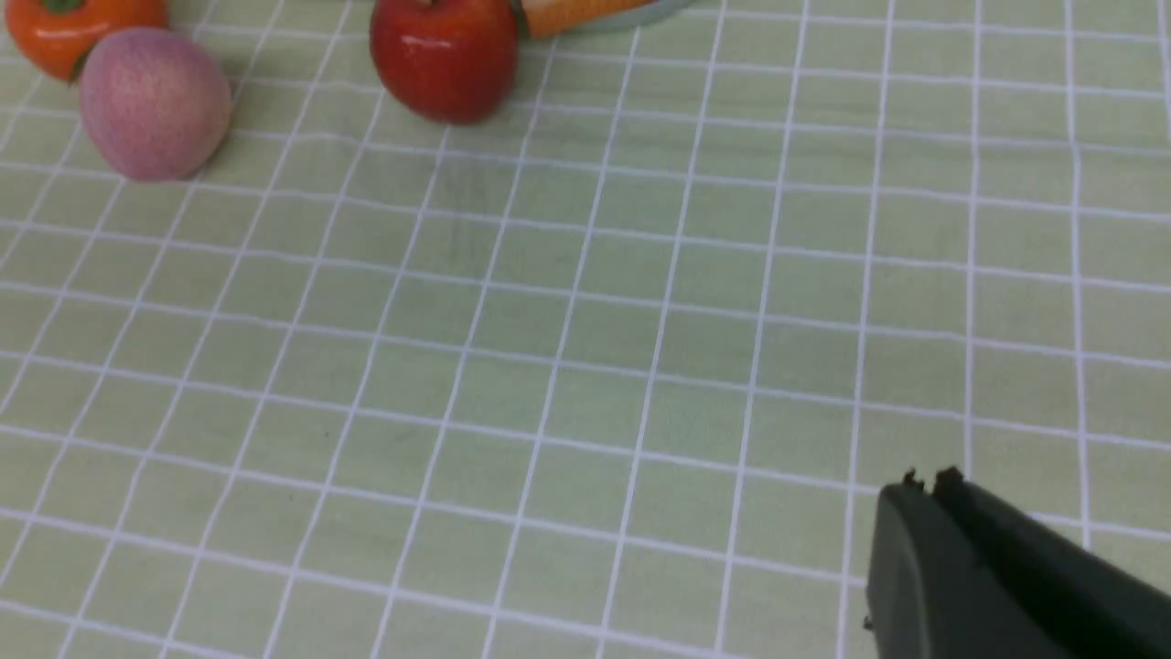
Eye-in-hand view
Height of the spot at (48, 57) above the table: 41 millimetres.
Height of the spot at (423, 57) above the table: 60 millimetres.
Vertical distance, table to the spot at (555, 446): 0 millimetres.
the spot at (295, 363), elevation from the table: 0 millimetres.
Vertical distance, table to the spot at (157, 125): 48 millimetres.
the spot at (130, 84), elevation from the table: 67 millimetres.
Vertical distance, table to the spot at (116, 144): 45 millimetres.
